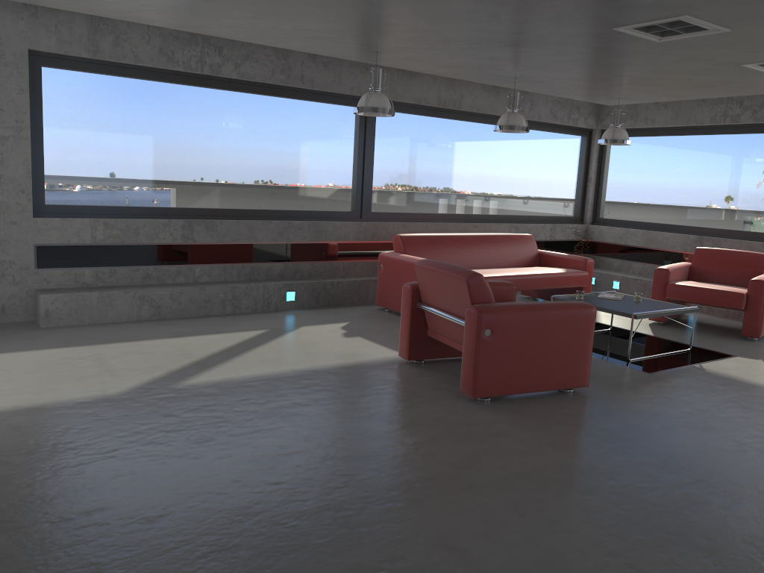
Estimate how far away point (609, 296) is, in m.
6.796
